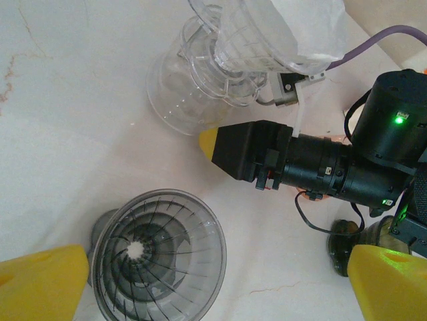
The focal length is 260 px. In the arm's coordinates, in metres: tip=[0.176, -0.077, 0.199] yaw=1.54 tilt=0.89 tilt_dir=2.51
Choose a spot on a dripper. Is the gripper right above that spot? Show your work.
Dripper: pixel (157, 257)
Where the gripper would land: (118, 241)
Gap right in the image ≈ 0.048 m
Gap up in the image ≈ -0.018 m
Image right, in the arm's axes = (cos(yaw), sin(yaw)) = (cos(1.54), sin(1.54)) = (0.031, 1.000)
Image up, in the arm's axes = (-sin(yaw), cos(yaw)) = (-1.000, 0.031)
Move = gap right * image right + gap up * image up = 0.048 * (0.031, 1.000) + (-0.018) * (-1.000, 0.031) = (0.019, 0.047) m
New position = tip + move = (0.176, -0.077) + (0.019, 0.047) = (0.195, -0.030) m
Distance to move = sqrt(0.019^2 + 0.047^2) = 0.051 m
Lined up (within 0.02 m)? 0.051 >= 0.02, so no
